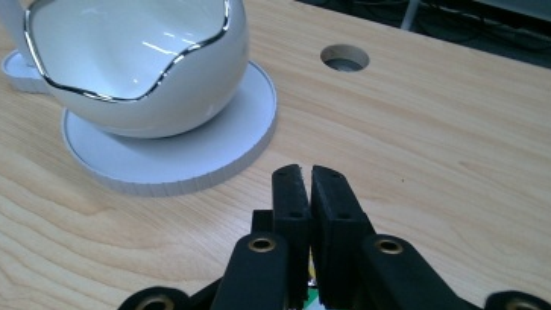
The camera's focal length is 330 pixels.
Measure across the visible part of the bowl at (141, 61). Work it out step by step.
Actual span ≈ 12.3 cm
Edges: (38, 69), (245, 69)
Apparent span = 245 - 38 = 207 px
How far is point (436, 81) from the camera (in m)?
0.31
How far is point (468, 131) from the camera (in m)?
0.27
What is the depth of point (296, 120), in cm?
27.6
